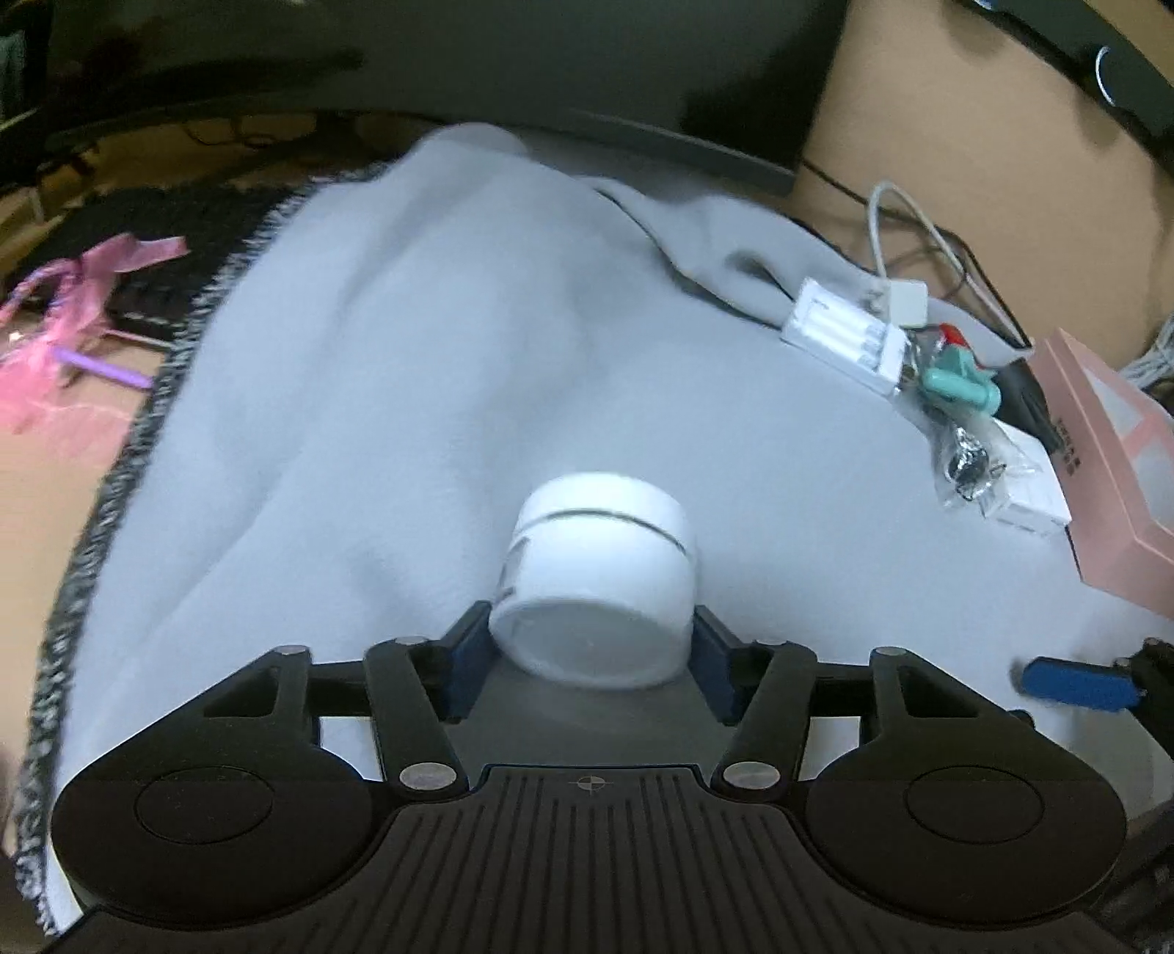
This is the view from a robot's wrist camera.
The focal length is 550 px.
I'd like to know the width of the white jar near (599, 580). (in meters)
I'd estimate 0.047 m.
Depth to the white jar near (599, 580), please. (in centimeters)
Roughly 11.6 cm.
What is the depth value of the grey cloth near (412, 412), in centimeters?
18.0 cm, roughly.
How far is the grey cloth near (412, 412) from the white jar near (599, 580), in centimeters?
Close to 10.0 cm.
